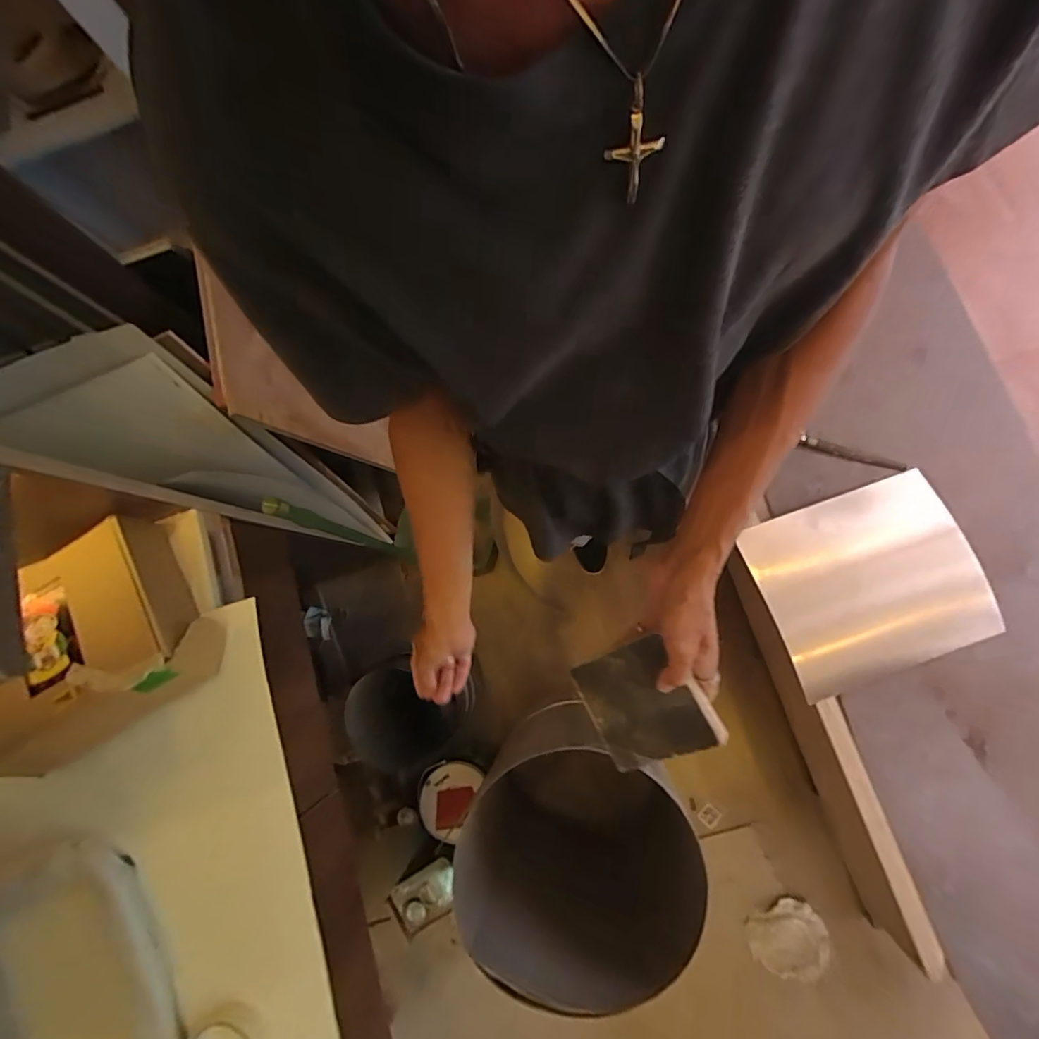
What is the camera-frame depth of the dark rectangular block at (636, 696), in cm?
46.3
